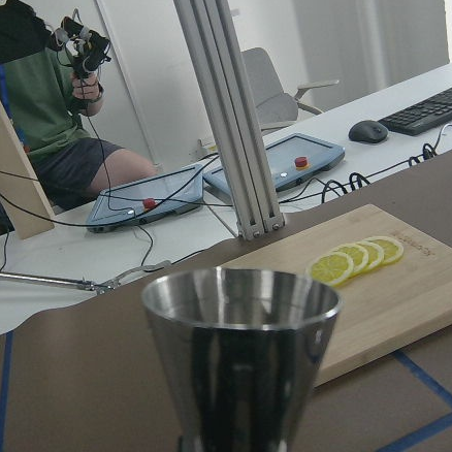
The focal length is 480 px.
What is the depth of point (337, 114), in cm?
147.0
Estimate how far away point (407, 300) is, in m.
0.498
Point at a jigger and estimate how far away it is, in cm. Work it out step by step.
Location: (225, 397)
Edges: (161, 359), (321, 359)
Apparent size = 321 - 161 = 160 px
True size ≈ 7.9 cm
Distance from the camera = focal length · true size / apparent size = 480 · 7.9 / 160 = 23.7 cm
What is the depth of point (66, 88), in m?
1.603
